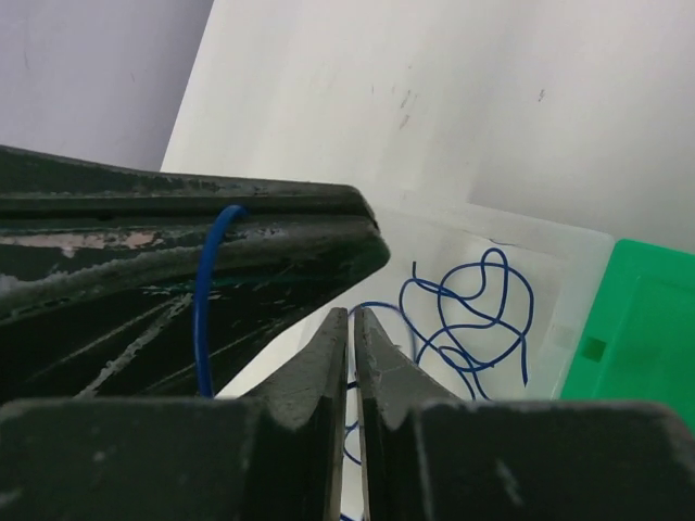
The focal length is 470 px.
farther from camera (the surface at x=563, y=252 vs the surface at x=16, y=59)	the surface at x=16, y=59
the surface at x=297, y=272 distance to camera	8.1cm
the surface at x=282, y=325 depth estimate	9.4cm
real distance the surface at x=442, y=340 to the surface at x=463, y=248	5.3cm
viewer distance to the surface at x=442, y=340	26.2cm
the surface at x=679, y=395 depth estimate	18.6cm
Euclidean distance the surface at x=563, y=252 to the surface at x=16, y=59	53.1cm
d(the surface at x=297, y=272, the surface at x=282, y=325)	1.7cm
